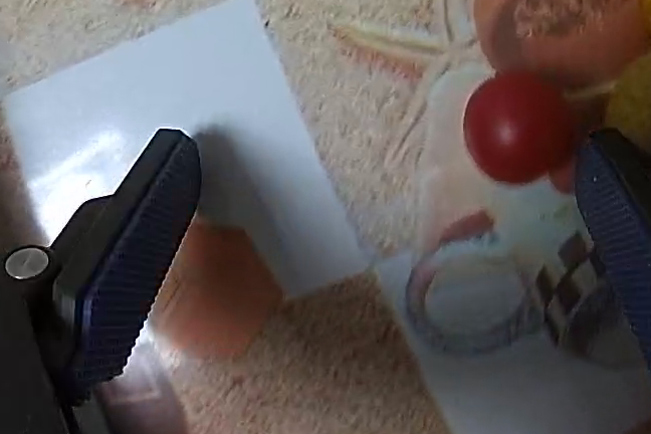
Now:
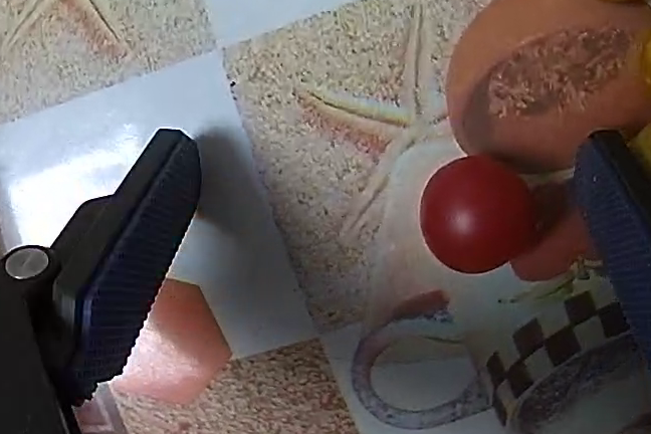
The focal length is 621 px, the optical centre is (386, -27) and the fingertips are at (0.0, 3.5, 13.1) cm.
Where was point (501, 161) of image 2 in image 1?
[533, 78]
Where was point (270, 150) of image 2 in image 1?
[309, 84]
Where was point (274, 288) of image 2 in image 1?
[321, 224]
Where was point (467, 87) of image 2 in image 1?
[494, 13]
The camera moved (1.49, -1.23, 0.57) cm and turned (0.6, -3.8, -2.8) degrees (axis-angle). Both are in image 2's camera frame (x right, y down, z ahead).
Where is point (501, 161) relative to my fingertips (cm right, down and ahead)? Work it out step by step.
Same point in image 1: (533, 78)
Lens distortion: small
Corrected for the turn = (533, 78) rotated by (-0.6, 3.8, 2.8) degrees = (572, 95)
Disparity in x = 572 - 501 = 71 px
Pixels from centre = 572 - 386 = 186 px
Depth = (focal length * move right - pixels from centre * move ahead) / disparity = (621 * 1.49 - 186 * 0.57) / 71 = (925.29 - 106.02) / 71 = 819.27 / 71 = 11.5 cm
Right of the camera = (x - centre x) * depth / focal length = (501 - 386) * 11.5 / 621 = 2.1 cm
Down from the camera = (y - centre y) * depth / focal length = (161 - (-27)) * 11.5 / 621 = 3.5 cm
From the fingertips = (right, down, depth) - fingertips = (2.1, 3.5, 11.5) - (0.0, 3.5, 13.1) = (2.1, 0.0, -1.6) cm
Between the fingers? maybe
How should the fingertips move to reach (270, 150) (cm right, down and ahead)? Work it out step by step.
Same point in image 1: (309, 84)
Lens distortion: small
Corrected for the turn = (309, 84) rotated by (-0.6, 3.8, 2.8) degrees = (345, 87)
Disparity in x = 345 - 270 = 75 px
Pixels from centre = 345 - 386 = -41 px
Depth = (focal length * move right - pixels from centre * move ahead) / disparity = (621 * 1.49 - (-41) * 0.57) / 75 = (925.29 - (-23.37)) / 75 = 948.66 / 75 = 12.6 cm
Right of the camera = (x - centre x) * depth / focal length = (270 - 386) * 12.6 / 621 = -2.4 cm
Down from the camera = (y - centre y) * depth / focal length = (150 - (-27)) * 12.6 / 621 = 3.6 cm
From the fingertips = (right, down, depth) - fingertips = (-2.4, 3.6, 12.6) - (0.0, 3.5, 13.1) = (-2.4, 0.1, -0.5) cm
Between the fingers? maybe
